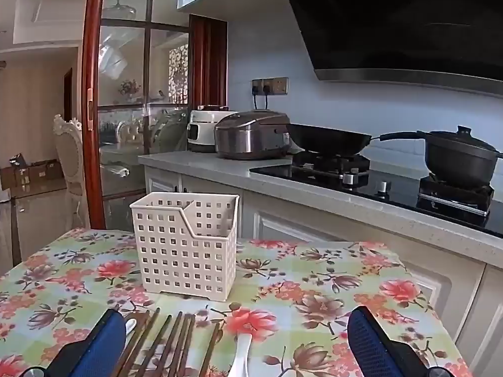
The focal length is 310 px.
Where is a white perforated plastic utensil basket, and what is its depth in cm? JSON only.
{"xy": [185, 246], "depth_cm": 44.1}
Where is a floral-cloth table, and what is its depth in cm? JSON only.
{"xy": [335, 291], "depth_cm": 49.3}
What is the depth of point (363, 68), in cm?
100.4
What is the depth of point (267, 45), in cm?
145.3
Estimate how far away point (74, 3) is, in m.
2.876
